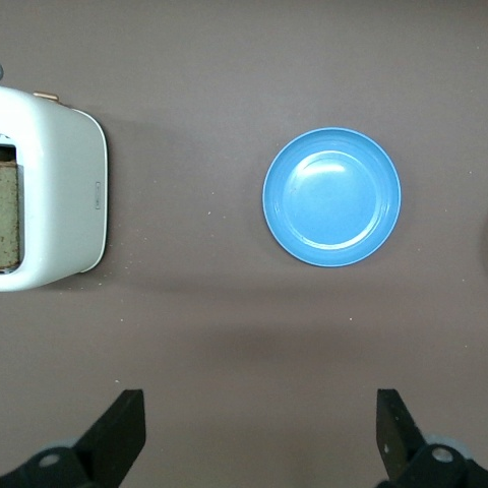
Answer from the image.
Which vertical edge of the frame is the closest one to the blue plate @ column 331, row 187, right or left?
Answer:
right
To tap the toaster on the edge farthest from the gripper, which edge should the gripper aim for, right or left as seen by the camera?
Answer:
left
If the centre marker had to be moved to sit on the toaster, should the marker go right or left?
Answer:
left
